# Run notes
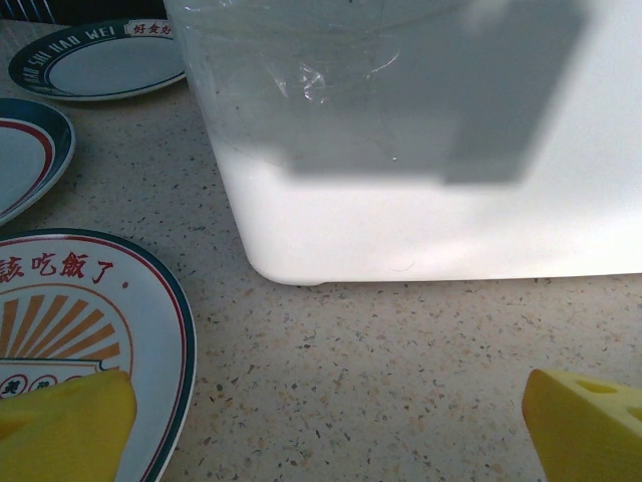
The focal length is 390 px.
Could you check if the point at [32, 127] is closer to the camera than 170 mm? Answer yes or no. No.
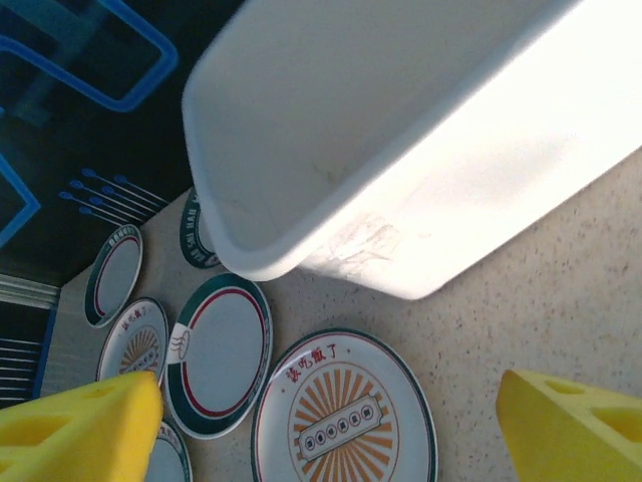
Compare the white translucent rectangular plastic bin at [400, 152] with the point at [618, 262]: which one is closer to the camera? The white translucent rectangular plastic bin at [400, 152].
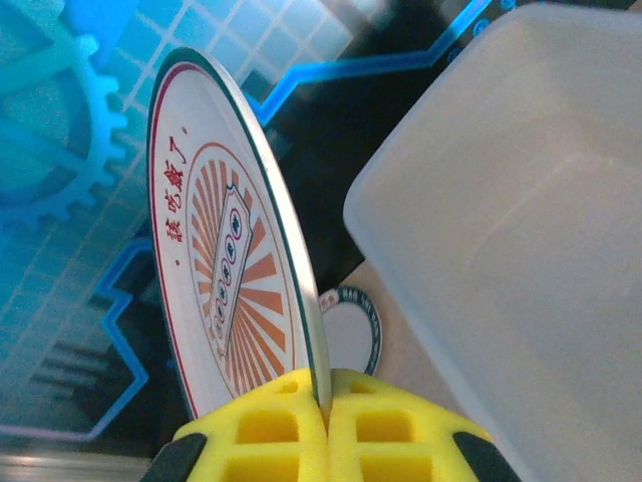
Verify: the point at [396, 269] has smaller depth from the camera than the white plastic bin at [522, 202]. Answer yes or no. Yes.
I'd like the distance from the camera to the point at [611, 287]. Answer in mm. Around 341 mm.
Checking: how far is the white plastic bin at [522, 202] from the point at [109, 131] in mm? Around 449 mm.
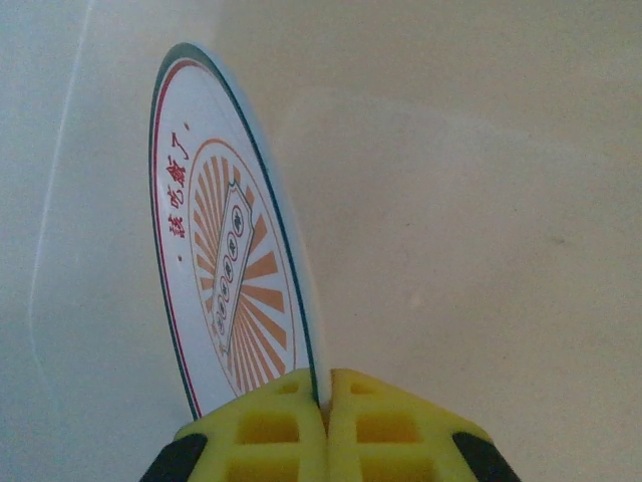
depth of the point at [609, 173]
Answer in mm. Around 160 mm.
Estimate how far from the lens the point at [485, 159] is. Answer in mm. Around 191 mm.
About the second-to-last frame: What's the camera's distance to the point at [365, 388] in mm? Around 80 mm.
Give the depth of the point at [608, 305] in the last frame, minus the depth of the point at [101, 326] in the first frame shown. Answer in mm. -28 mm.
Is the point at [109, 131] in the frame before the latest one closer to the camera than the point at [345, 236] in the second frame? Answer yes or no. No.
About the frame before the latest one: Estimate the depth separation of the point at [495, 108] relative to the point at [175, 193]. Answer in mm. Around 184 mm.
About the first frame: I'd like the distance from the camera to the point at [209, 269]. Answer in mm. Around 216 mm.
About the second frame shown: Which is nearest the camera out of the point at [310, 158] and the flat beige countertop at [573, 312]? The flat beige countertop at [573, 312].
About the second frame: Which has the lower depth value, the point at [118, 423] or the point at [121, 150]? The point at [118, 423].
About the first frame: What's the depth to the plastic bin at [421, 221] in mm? Around 167 mm.
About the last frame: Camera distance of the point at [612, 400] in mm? Around 158 mm.
